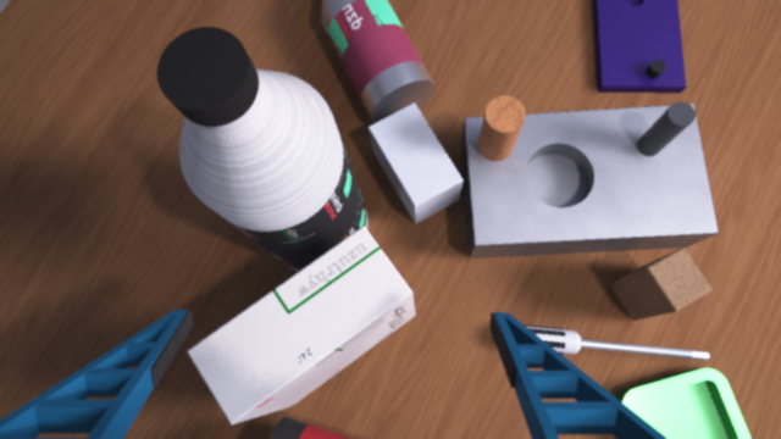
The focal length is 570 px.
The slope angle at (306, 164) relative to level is 63 deg.
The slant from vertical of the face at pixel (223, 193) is 27 deg.
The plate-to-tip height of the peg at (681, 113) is 5 cm.
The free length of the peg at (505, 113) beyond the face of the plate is 4 cm.
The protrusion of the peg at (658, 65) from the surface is 1 cm.
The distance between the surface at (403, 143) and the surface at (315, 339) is 15 cm.
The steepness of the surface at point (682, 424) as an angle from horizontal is 0 deg.
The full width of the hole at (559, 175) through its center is 4 cm.
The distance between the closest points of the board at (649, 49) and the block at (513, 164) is 3 cm.
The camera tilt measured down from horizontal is 75 deg.
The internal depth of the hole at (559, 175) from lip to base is 2 cm.
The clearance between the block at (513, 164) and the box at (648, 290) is 1 cm.
